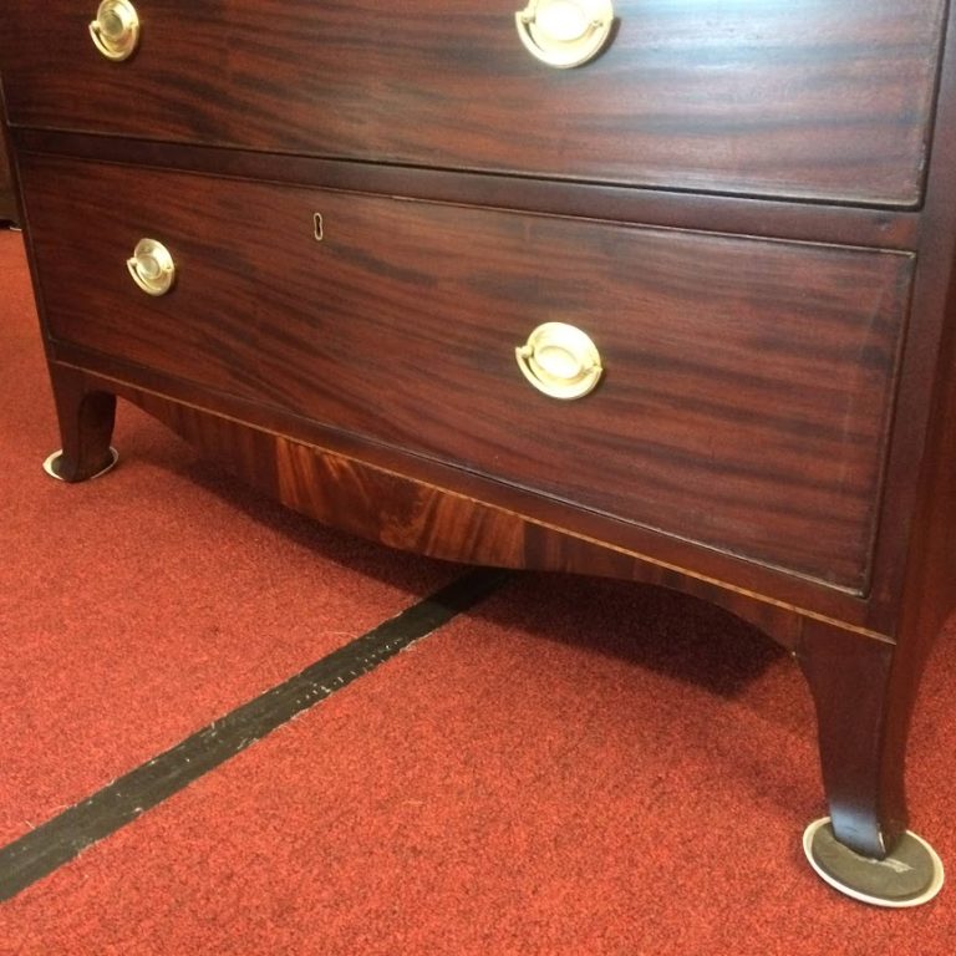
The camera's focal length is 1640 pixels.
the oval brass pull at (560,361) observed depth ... 111 cm
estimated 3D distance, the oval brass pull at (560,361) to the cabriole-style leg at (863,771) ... 34 cm
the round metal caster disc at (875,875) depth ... 108 cm
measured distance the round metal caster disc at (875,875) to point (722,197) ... 45 cm
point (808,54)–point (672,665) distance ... 54 cm
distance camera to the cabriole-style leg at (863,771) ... 108 cm
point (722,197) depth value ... 100 cm
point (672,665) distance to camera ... 131 cm
